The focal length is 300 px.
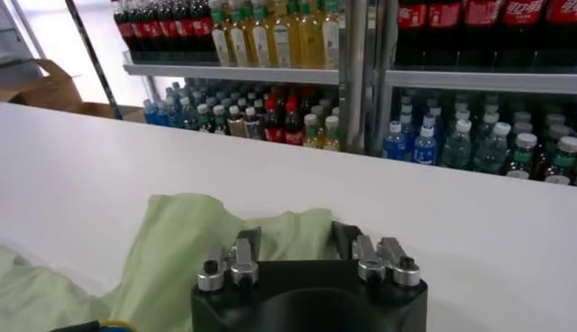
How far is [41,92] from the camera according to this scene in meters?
2.160

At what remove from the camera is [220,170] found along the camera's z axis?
0.318m

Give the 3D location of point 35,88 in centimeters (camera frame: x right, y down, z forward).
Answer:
(-184.7, -58.0, 213.8)

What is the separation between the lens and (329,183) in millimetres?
279

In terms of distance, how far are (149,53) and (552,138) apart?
124.8cm

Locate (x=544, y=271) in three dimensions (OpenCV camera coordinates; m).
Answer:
(0.157, 0.063, 0.184)

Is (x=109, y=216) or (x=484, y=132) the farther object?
(x=484, y=132)

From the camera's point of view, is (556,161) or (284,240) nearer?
(284,240)

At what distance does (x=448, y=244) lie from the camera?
208mm

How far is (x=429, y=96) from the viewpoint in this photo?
0.911 metres

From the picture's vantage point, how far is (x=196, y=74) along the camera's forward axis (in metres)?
1.002

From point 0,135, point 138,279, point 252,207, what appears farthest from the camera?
point 0,135

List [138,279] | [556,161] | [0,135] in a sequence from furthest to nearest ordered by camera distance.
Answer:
[556,161]
[0,135]
[138,279]

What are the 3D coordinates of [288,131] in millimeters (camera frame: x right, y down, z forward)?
(-12, -121, 953)

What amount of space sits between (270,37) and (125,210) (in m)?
0.705

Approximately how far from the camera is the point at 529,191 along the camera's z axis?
9.52 inches

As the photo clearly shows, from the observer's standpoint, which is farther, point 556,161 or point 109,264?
point 556,161

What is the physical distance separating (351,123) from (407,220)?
59.1 cm

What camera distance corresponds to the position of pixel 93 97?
2.481m

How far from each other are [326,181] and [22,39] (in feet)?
10.821

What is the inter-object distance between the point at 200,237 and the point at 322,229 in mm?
89

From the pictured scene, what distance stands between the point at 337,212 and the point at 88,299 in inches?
7.43

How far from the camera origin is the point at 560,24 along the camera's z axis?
0.577m
